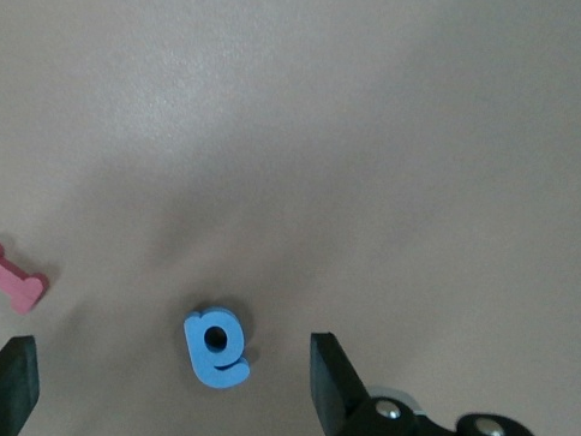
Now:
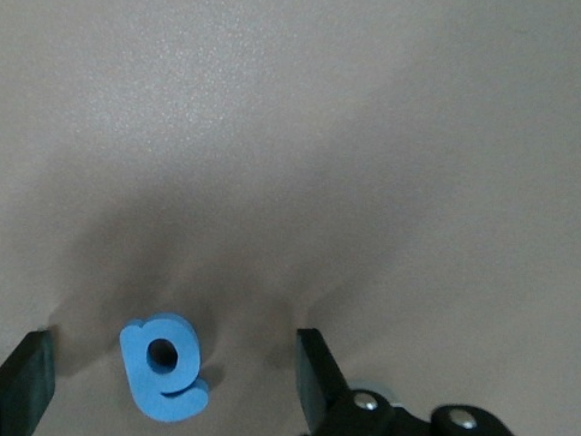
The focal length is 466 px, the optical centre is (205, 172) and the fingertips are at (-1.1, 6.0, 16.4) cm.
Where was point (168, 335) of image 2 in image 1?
[220, 323]
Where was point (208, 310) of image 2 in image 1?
[248, 304]
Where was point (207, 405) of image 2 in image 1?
[248, 376]
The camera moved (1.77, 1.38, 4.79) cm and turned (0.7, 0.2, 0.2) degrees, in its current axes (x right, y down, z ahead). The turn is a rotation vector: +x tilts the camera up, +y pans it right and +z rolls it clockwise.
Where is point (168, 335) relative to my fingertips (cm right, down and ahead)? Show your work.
In image 1: (220, 323)
Lens distortion: small
With the camera's turn undone = (220, 323) rotated by (-0.7, -0.2, -0.2) degrees = (219, 329)
Parallax in x = 219 - 168 = 51 px
Pixels from centre = 219 - 205 = 14 px
Depth = (focal length * move right - pixels from centre * move ahead) / parallax = (466 * 1.77 - 14 * 4.79) / 51 = (824.82 - 67.06) / 51 = 757.76 / 51 = 14.9 cm
Right of the camera = (x - centre x) * depth / focal length = (168 - 205) * 14.9 / 466 = -1.2 cm
Down from the camera = (y - centre y) * depth / focal length = (335 - 172) * 14.9 / 466 = 5.2 cm
From the fingertips = (right, down, depth) - fingertips = (-1.2, 5.2, 14.9) - (-1.1, 6.0, 16.4) = (-0.1, -0.8, -1.5) cm
Would closing now pinch that exact spot? yes
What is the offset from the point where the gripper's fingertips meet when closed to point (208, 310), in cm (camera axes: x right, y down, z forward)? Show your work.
In image 1: (248, 304)
Lens distortion: small
With the camera's turn undone = (248, 304) rotated by (-0.7, -0.2, -0.2) degrees = (247, 310)
Parallax in x = 247 - 208 = 39 px
Pixels from centre = 247 - 205 = 42 px
Depth = (focal length * move right - pixels from centre * move ahead) / parallax = (466 * 1.77 - 42 * 4.79) / 39 = (824.82 - 201.18) / 39 = 623.64 / 39 = 16.0 cm
Right of the camera = (x - centre x) * depth / focal length = (208 - 205) * 16.0 / 466 = 0.1 cm
Down from the camera = (y - centre y) * depth / focal length = (310 - 172) * 16.0 / 466 = 4.7 cm
From the fingertips = (right, down, depth) - fingertips = (0.1, 4.7, 16.0) - (-1.1, 6.0, 16.4) = (1.2, -1.3, -0.4) cm
Would closing now pinch that exact spot? maybe
